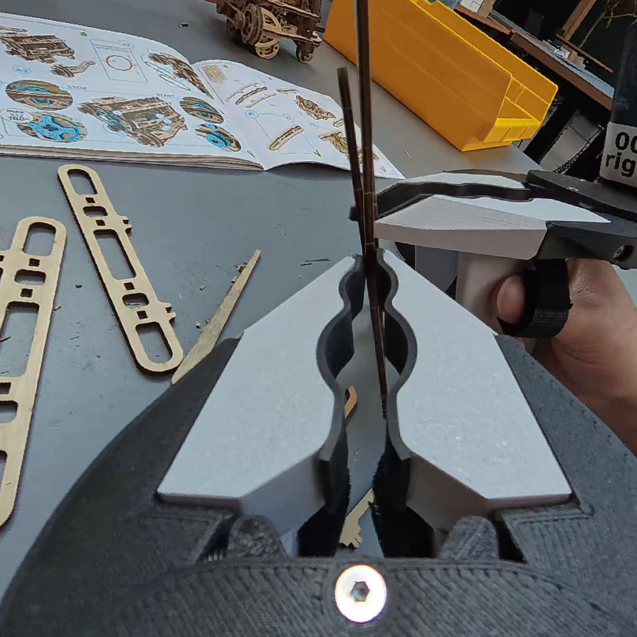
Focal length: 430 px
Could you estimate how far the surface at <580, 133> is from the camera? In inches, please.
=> Maybe 87 inches.
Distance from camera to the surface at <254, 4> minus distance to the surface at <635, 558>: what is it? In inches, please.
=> Roughly 13 inches farther from the camera.
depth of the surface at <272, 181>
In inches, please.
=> I'd estimate 12 inches.
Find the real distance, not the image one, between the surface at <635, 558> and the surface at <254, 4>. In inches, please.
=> Somewhere around 19 inches.
